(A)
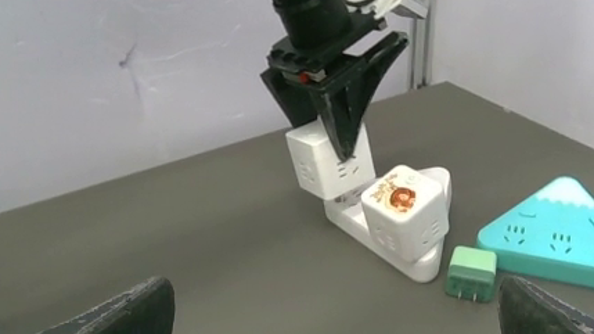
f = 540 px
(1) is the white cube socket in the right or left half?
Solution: Right.
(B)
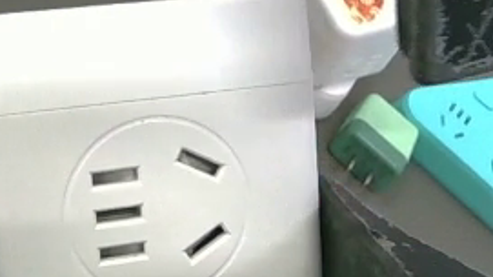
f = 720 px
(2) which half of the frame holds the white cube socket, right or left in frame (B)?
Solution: Left.
